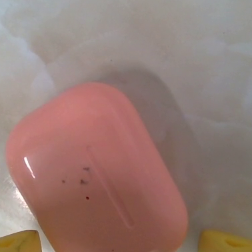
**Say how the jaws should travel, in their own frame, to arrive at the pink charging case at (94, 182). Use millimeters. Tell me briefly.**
Go 7 mm left, 32 mm up and 9 mm back.

